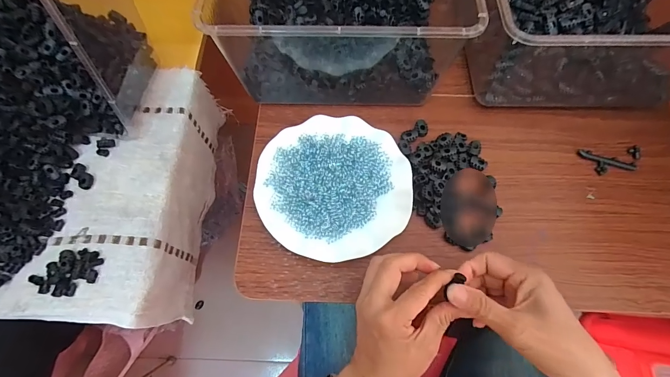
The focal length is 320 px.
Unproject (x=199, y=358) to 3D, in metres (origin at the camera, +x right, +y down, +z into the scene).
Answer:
(-0.343, 0.429, 0.811)

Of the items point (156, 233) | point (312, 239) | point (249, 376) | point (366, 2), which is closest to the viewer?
point (312, 239)

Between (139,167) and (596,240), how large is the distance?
0.59 meters

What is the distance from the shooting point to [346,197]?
377 mm

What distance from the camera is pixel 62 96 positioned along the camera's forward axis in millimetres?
422

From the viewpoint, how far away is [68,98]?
1.383 feet

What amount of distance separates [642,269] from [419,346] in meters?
0.29

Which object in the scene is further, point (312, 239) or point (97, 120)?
point (97, 120)

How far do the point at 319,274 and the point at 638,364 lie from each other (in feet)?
2.46

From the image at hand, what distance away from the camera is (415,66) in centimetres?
40.3

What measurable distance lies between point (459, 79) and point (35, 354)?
853mm

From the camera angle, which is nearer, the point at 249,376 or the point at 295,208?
the point at 295,208

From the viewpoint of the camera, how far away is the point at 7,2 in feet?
1.36

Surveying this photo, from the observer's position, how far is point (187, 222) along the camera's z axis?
48.6 cm

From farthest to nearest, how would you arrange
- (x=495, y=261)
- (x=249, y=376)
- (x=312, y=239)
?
(x=249, y=376), (x=312, y=239), (x=495, y=261)

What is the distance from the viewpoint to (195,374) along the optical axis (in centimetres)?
78.7

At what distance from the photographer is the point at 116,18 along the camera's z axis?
1.465ft

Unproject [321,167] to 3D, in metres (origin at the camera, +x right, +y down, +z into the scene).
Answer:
(-0.016, -0.026, 0.390)

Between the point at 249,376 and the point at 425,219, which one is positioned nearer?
the point at 425,219

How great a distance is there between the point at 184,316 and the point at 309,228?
10.24 inches

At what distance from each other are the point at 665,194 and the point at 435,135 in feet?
0.94

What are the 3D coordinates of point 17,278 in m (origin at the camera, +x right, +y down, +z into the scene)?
(-0.376, 0.107, 0.381)

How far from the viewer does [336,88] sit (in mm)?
431
